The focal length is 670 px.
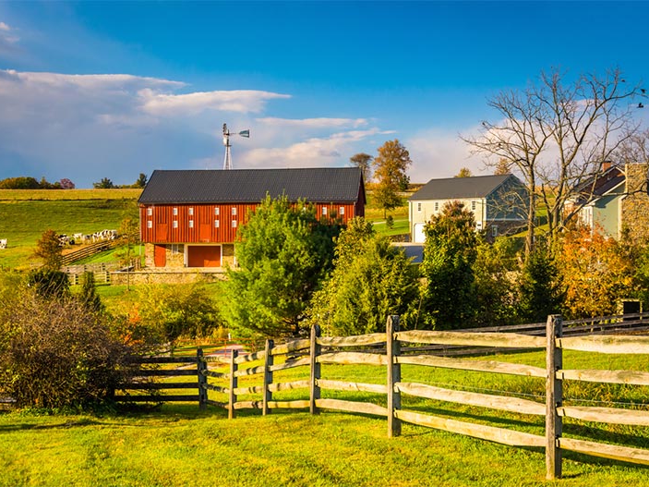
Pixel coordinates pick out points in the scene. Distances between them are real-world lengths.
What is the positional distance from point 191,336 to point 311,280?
9602mm

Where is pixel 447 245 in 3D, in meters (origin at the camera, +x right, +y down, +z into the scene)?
(5.06, 0.08, 27.93)

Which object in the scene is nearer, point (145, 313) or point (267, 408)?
point (267, 408)

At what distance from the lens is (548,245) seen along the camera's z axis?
37.3 m

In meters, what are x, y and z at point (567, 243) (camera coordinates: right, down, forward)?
(11.82, 0.00, 33.10)

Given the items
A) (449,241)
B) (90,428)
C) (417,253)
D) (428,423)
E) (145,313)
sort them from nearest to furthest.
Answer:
(428,423) → (90,428) → (449,241) → (145,313) → (417,253)

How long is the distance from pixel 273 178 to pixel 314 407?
52.1 m

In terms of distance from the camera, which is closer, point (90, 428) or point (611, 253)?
point (90, 428)

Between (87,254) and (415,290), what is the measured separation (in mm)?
50632

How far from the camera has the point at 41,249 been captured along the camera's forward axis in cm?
5793

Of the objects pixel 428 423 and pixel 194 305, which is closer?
pixel 428 423

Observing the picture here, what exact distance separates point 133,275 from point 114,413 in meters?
42.9

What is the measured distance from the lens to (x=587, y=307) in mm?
31107

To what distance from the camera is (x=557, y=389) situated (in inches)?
294

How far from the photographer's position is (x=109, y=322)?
48.2ft

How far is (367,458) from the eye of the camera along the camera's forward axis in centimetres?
842

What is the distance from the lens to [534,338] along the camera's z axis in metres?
7.72

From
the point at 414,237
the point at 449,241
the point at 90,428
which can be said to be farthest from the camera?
the point at 414,237

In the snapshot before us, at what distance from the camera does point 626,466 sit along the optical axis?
25.6ft

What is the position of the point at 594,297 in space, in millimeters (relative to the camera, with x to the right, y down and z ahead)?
(12490, 2474, 31414)

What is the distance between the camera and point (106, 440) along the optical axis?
405 inches

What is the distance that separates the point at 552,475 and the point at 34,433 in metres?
8.22

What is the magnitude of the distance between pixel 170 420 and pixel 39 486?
16.0 ft
